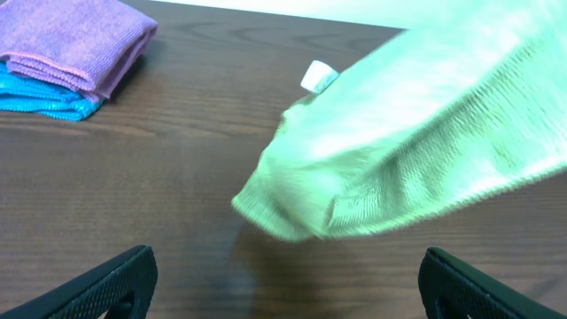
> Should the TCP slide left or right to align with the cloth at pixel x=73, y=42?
left
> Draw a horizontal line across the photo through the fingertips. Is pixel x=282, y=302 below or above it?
below
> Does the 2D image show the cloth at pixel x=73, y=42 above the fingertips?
yes
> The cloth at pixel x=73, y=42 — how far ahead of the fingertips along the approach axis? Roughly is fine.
approximately 23 centimeters
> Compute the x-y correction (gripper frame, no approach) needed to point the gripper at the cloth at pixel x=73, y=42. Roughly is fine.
left: 21 centimeters and up: 5 centimeters
